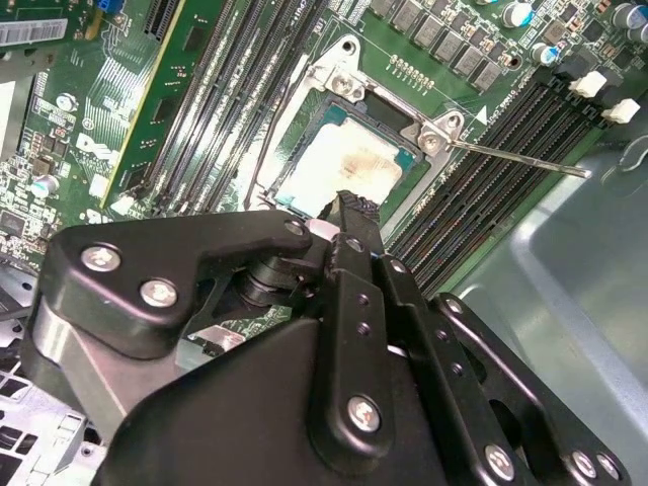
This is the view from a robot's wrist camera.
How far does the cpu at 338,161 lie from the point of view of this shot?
From the viewpoint of this photo, the cpu at 338,161 is 0.179m away.
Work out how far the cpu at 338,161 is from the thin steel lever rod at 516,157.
Taking depth into account, the cpu at 338,161 and the thin steel lever rod at 516,157 are 0.081m apart.
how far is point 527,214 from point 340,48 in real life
The segment joining point 340,48 and point 527,214 has a length of 0.122m.
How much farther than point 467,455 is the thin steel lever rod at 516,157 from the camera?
The extra depth of the thin steel lever rod at 516,157 over point 467,455 is 0.116m.
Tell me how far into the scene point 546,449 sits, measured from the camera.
Point 546,449 lies at roughly 0.085m from the camera.
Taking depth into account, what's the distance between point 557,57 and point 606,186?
distance from point 557,57 to point 606,186 is roughly 0.060m
